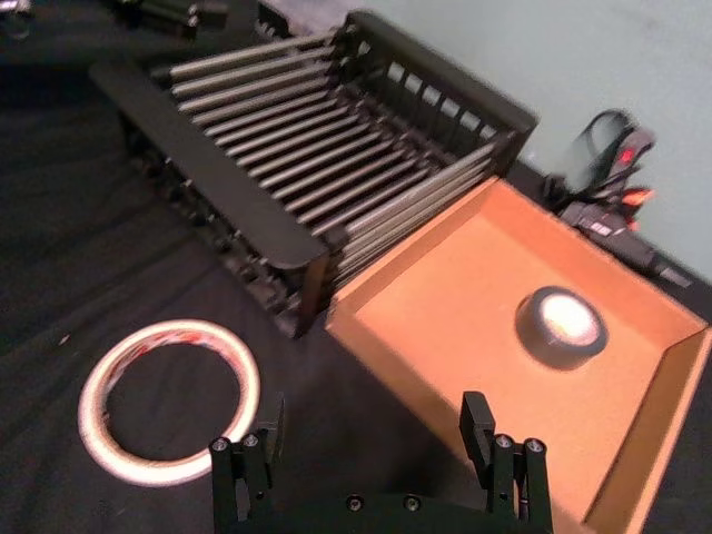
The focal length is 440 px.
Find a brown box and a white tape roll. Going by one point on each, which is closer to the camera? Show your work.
Brown box: at (426, 317), depth ≈ 32.2 cm
White tape roll: at (141, 472), depth ≈ 21.9 cm
Compare the depths: 21.9 < 32.2
Closer: white tape roll
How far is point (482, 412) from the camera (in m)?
0.168
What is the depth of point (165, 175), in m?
0.345
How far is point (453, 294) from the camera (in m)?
0.341
